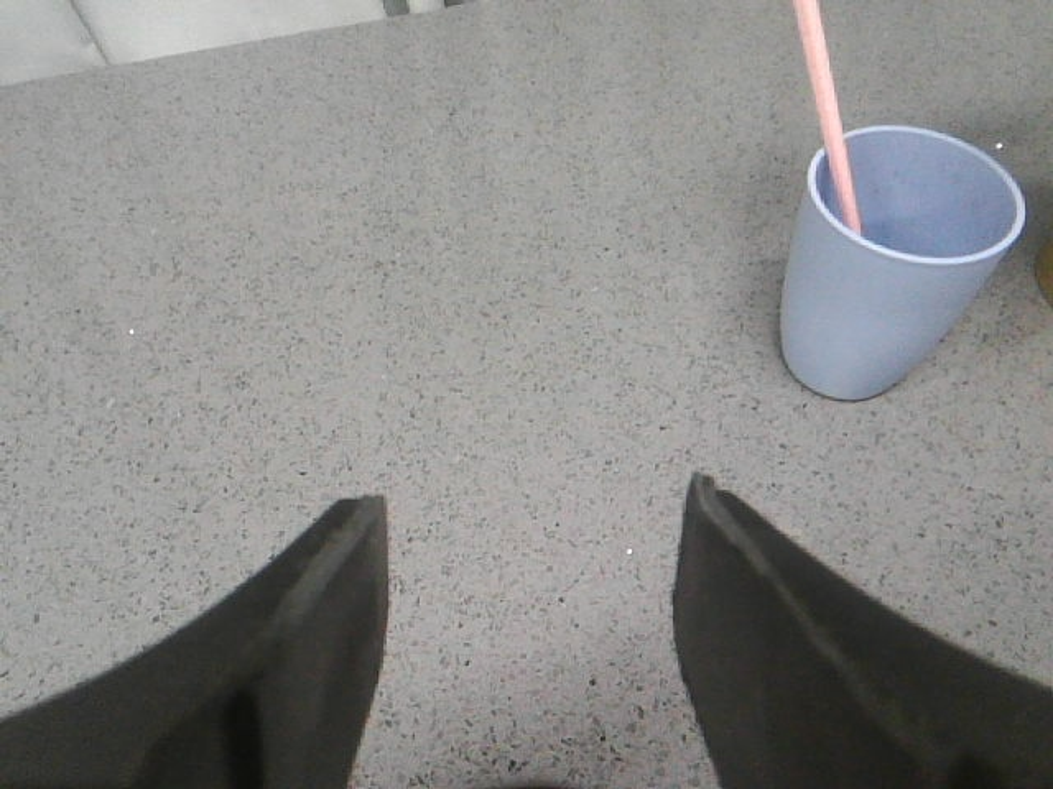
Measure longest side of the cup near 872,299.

approx. 0.117 meters

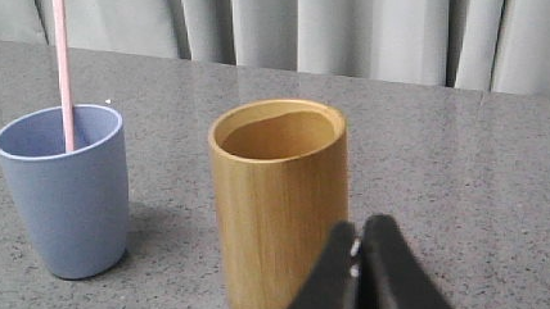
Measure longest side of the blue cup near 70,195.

approx. 0.120 meters

